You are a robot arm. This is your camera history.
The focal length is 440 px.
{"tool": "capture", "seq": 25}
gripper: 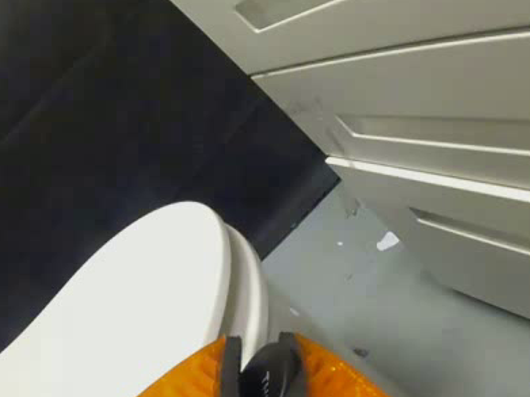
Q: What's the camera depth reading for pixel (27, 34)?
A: 81.9 centimeters
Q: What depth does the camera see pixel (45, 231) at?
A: 104.9 centimeters
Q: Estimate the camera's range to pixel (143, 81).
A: 98.8 centimeters
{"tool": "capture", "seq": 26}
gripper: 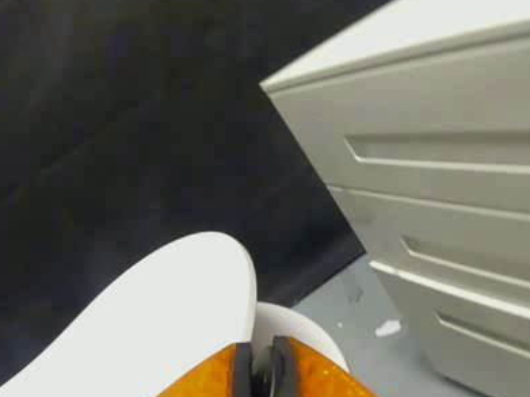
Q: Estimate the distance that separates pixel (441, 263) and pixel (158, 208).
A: 80.3 centimeters
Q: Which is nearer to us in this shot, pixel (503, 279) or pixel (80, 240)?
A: pixel (503, 279)
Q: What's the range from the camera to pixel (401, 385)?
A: 73.6 centimeters
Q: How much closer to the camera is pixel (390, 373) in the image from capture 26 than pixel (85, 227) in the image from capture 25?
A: 31.5 centimeters
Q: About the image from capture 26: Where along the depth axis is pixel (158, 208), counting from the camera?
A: 108.0 centimeters
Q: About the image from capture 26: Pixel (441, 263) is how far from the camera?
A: 40.8 centimeters
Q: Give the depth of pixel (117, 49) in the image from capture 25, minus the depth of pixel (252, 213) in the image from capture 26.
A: -26.6 centimeters
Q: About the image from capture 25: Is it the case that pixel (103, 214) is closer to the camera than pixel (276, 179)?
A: yes
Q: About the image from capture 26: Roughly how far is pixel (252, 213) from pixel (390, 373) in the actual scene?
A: 60.6 centimeters
